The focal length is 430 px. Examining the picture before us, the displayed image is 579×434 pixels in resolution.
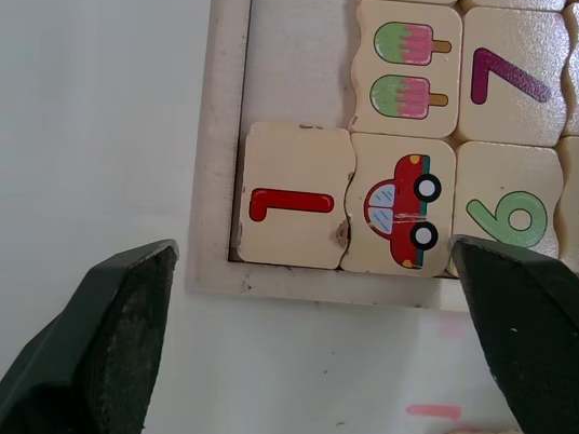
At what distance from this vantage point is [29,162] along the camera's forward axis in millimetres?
109

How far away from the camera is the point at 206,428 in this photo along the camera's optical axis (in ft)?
0.363

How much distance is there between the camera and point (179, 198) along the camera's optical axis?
0.360ft

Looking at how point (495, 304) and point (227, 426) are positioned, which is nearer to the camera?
point (495, 304)

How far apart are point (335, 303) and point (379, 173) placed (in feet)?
0.117

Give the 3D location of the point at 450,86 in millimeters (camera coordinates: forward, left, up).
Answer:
(109, -41, 33)

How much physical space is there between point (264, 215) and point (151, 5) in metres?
0.064

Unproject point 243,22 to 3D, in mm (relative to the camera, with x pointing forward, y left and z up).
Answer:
(109, 12, 51)

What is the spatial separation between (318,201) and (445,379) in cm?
5.8

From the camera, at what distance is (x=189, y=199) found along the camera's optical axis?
0.110 m

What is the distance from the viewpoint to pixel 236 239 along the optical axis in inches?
4.29

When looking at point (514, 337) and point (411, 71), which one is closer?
point (514, 337)

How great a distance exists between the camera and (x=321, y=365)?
112mm

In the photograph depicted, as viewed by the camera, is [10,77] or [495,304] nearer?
[495,304]

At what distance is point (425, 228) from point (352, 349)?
0.037 m

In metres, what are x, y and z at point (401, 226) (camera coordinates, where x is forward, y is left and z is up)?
(0.108, -0.028, -0.002)

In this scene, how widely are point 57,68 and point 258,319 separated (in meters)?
0.085

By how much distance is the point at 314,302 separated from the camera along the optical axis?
0.111 metres

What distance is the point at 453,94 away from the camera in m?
0.109

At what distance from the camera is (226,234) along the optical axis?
0.109 meters
